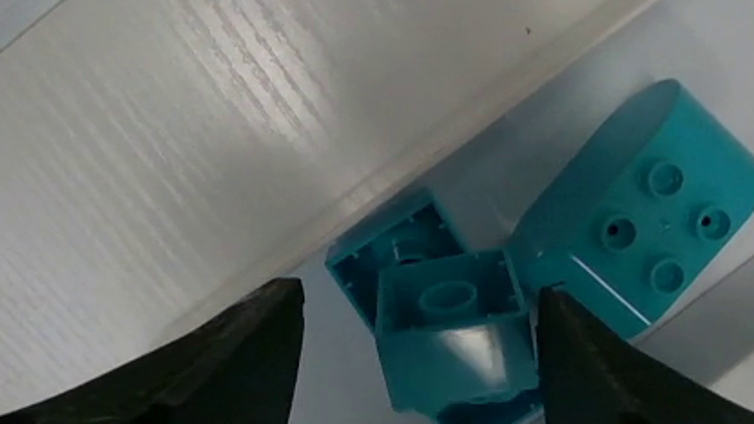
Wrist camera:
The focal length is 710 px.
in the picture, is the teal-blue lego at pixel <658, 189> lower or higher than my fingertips The teal-blue lego at pixel <658, 189> is higher in the picture.
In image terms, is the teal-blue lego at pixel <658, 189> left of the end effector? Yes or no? No
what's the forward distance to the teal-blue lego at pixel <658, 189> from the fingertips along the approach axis 2.8 centimeters from the fingertips.
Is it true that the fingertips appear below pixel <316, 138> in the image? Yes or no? Yes.
